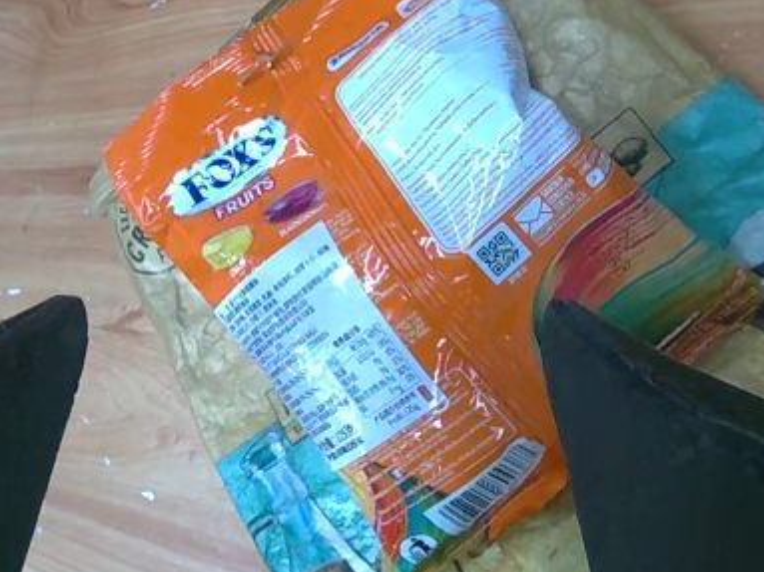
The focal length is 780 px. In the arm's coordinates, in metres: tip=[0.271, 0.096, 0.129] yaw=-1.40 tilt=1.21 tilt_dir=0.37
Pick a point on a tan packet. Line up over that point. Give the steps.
Tan packet: at (753, 158)
Where the gripper would land: (430, 353)
Offset right in the image ≈ 0.083 m
Offset up in the image ≈ 0.055 m
Image right, in the arm's axes = (cos(yaw), sin(yaw)) = (cos(-1.40), sin(-1.40)) = (0.170, -0.985)
Image up, in the arm's axes = (-sin(yaw), cos(yaw)) = (0.985, 0.170)
Move = offset right × image right + offset up × image up = 0.083 × (0.170, -0.985) + 0.055 × (0.985, 0.170) = (0.068, -0.072) m
Target = tip + move = (0.271, 0.096) + (0.068, -0.072) = (0.339, 0.024) m
Distance to move = √(0.068² + (-0.072)²) = 0.099 m
Already lined up (within 0.02 m)? 0.099 ≥ 0.02, so no
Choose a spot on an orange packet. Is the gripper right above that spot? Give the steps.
Orange packet: at (350, 242)
Where the gripper would land: (430, 353)
Offset right in the image ≈ -0.018 m
Offset up in the image ≈ 0.030 m
Image right, in the arm's axes = (cos(yaw), sin(yaw)) = (cos(-1.40), sin(-1.40)) = (0.170, -0.985)
Image up, in the arm's axes = (-sin(yaw), cos(yaw)) = (0.985, 0.170)
Move = offset right × image right + offset up × image up = -0.018 × (0.170, -0.985) + 0.030 × (0.985, 0.170) = (0.026, 0.023) m
Target = tip + move = (0.271, 0.096) + (0.026, 0.023) = (0.297, 0.119) m
Distance to move = √(0.026² + 0.023²) = 0.035 m
Lined up (within 0.02 m)? 0.035 ≥ 0.02, so no
